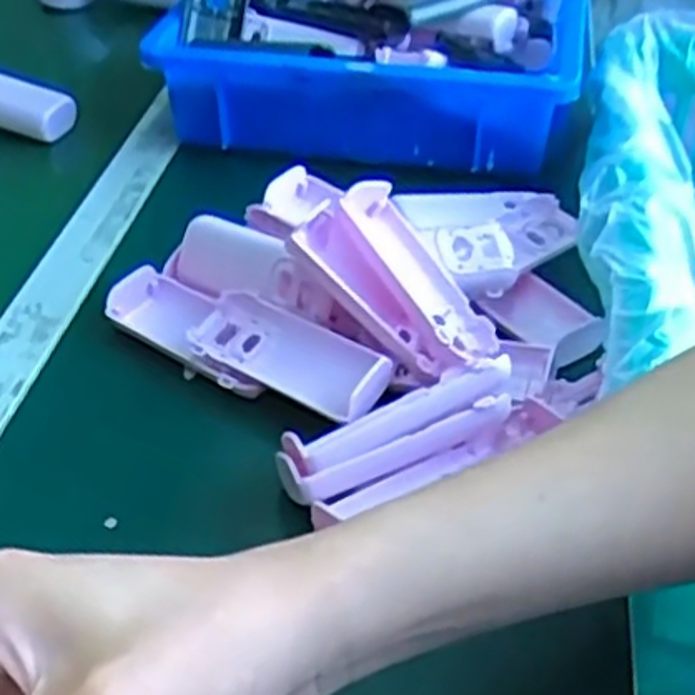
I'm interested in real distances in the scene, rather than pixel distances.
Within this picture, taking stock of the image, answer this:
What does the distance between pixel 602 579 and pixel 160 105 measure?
1.778 feet

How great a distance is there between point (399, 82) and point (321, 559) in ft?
1.37

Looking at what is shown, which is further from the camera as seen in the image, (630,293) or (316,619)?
(630,293)

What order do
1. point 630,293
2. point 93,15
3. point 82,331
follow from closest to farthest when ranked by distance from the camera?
point 630,293 → point 82,331 → point 93,15

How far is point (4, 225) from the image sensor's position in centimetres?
118.5

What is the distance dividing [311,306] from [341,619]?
0.27 metres

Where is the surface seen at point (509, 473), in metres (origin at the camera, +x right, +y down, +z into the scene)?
(0.050, 0.039, 0.310)

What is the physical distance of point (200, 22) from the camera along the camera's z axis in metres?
0.71

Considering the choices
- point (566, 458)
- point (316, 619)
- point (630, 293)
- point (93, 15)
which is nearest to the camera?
point (316, 619)

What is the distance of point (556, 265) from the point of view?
0.57 m

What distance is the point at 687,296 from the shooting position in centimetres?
46.5

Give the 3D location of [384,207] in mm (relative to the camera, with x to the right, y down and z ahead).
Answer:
(20, -74, 524)

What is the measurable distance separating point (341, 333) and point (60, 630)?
294 mm

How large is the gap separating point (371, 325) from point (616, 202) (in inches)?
5.81

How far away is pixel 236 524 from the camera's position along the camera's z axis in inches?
20.52

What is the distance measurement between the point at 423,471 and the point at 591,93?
37.1 centimetres

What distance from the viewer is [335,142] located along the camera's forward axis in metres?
0.67

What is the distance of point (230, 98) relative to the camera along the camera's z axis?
65.9 centimetres

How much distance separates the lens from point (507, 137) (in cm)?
66.2

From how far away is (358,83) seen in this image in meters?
0.63

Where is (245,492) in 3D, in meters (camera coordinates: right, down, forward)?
(-0.054, 0.076, 0.516)

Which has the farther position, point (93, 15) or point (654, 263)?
point (93, 15)

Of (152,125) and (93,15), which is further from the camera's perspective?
(93,15)
